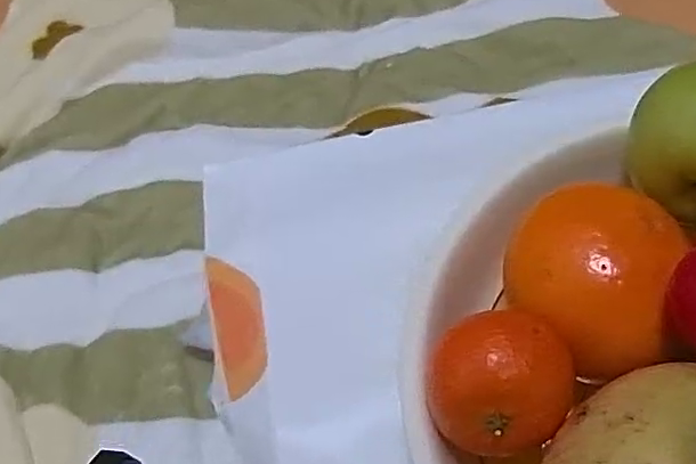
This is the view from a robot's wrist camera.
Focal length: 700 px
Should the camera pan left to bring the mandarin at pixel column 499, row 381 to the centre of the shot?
No.
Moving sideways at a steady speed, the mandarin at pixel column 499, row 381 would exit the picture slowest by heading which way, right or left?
Left.
